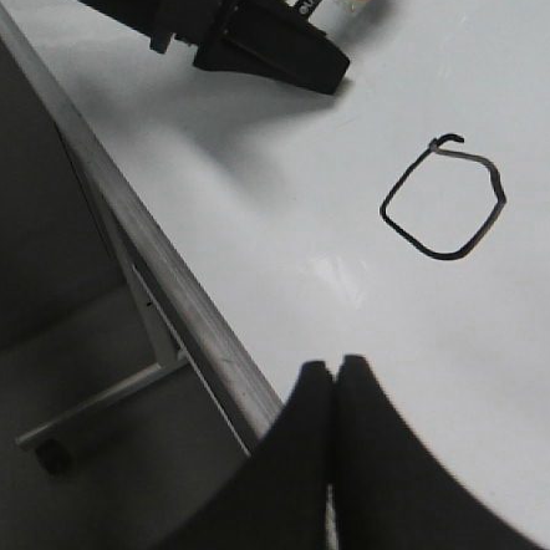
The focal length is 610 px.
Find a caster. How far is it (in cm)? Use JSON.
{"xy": [50, 451], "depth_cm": 119.2}
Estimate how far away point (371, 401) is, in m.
0.093
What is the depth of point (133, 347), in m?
1.335
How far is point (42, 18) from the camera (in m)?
0.531
